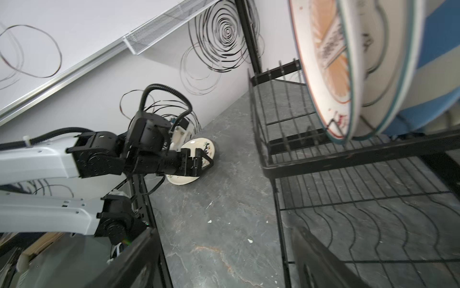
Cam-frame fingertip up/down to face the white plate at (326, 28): up
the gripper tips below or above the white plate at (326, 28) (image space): below
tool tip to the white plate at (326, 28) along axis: 14.3 cm
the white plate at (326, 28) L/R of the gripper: right
